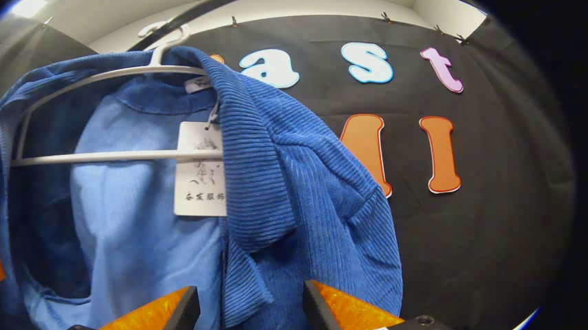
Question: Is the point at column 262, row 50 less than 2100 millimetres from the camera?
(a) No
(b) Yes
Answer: (b) Yes

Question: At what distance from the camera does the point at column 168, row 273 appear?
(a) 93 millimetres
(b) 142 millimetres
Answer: (b) 142 millimetres

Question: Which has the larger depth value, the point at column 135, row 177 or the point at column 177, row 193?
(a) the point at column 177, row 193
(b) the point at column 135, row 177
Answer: (a) the point at column 177, row 193

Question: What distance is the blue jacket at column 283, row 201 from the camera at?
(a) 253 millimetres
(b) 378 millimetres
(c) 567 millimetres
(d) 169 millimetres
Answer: (d) 169 millimetres

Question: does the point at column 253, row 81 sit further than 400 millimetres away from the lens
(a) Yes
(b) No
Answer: (b) No

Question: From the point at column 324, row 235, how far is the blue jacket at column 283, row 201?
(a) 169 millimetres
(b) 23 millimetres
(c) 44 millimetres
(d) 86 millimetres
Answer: (c) 44 millimetres

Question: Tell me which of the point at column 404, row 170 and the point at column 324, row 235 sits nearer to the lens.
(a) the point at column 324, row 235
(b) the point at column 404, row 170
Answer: (a) the point at column 324, row 235

